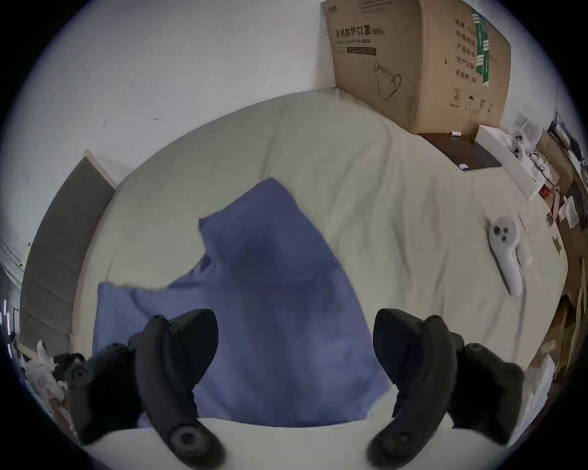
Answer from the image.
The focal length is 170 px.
Between the spot at <416, 109> and the spot at <290, 98>, the one closer to the camera is the spot at <416, 109>.
Between the spot at <314, 209> and the spot at <269, 166>, the one closer to the camera is the spot at <314, 209>.
Between the spot at <219, 300> and the spot at <175, 248>, the one closer to the camera is the spot at <219, 300>.
Measured from the camera, the spot at <302, 171> is 12.4in away.
The segment joining the spot at <416, 109> and the spot at <269, 166> has a length of 16.0in.
The distance separating the spot at <314, 209> and the spot at <290, 98> is roughly 26.7in.
The real-world distance between the spot at <175, 248> and the spot at <219, 300> is approximately 6.2in.
